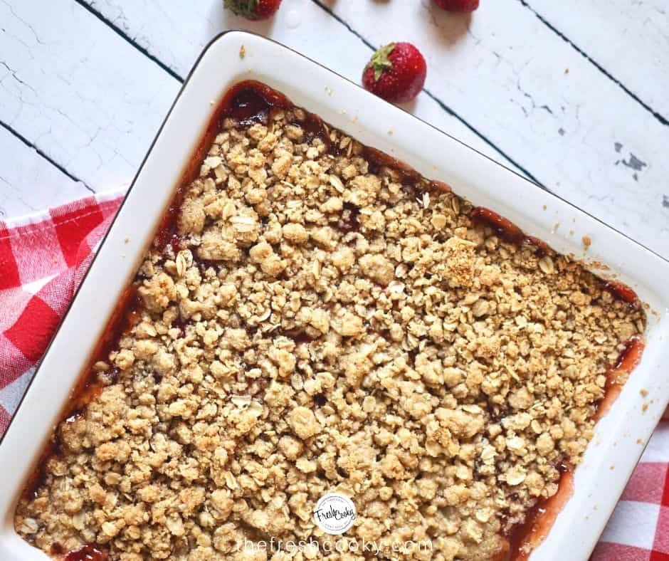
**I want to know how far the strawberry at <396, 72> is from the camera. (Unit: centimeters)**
57.5 centimeters

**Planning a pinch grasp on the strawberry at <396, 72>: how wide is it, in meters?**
0.033 meters

